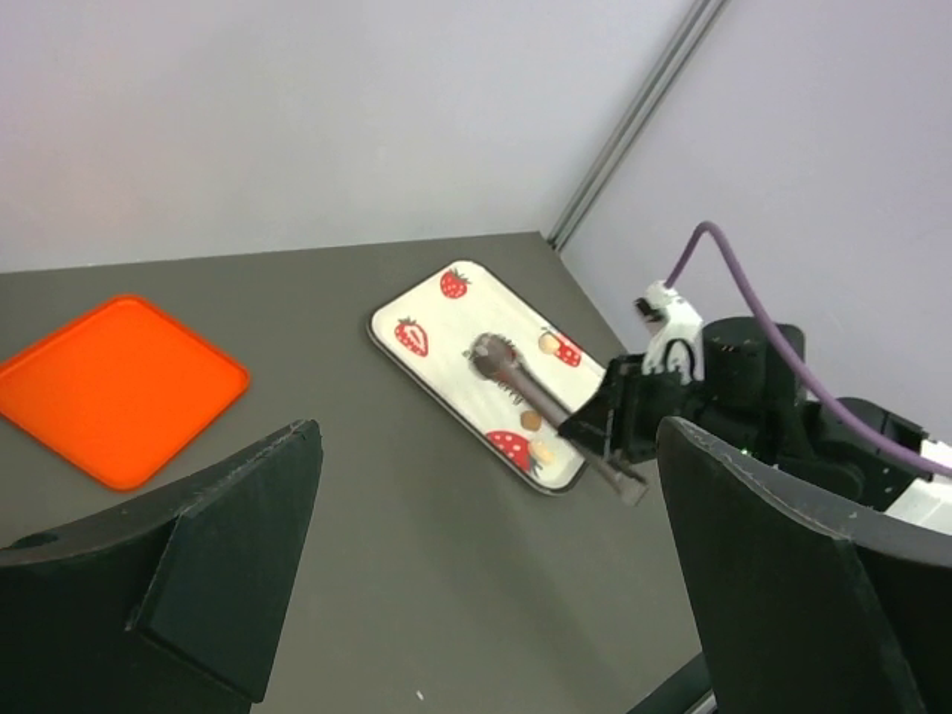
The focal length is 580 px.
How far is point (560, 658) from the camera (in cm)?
61.6
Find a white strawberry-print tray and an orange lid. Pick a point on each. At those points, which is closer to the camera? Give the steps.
White strawberry-print tray: at (427, 327), depth ≈ 83.1 cm
Orange lid: at (124, 386), depth ≈ 60.6 cm
Compare the depths: 60.6 < 83.1
Answer: orange lid
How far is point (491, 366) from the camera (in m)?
0.681
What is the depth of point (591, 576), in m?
0.690
